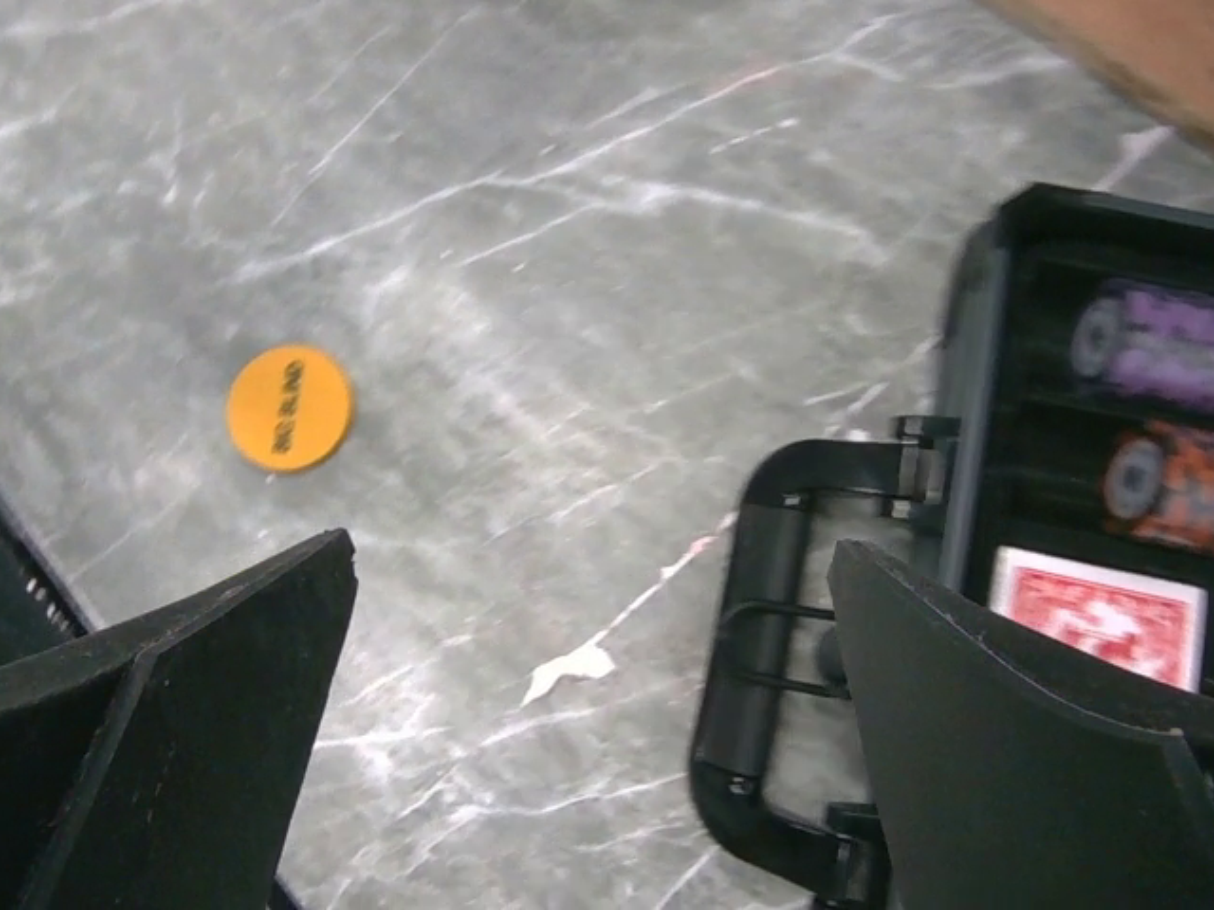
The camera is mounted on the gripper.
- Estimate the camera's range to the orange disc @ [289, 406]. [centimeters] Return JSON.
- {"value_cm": 31}
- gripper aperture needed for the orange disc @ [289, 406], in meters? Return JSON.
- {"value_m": 0.05}
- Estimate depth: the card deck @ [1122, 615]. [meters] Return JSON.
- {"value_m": 0.26}
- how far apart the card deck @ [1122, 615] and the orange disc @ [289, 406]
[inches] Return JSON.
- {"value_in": 12}
